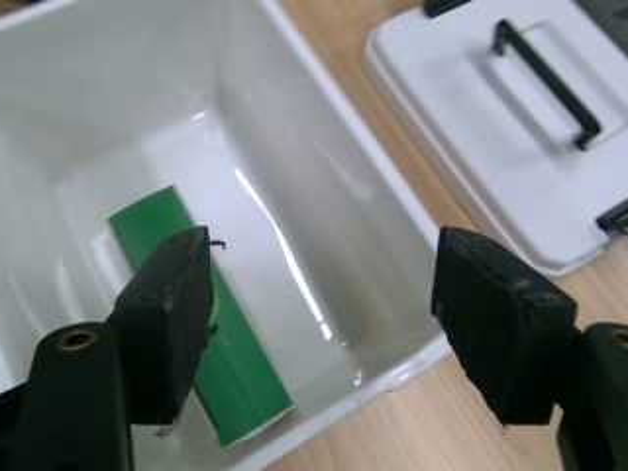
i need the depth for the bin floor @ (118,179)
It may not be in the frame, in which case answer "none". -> 0.308 m
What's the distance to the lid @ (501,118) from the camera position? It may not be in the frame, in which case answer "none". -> 0.320 m
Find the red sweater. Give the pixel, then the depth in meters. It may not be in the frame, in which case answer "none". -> none
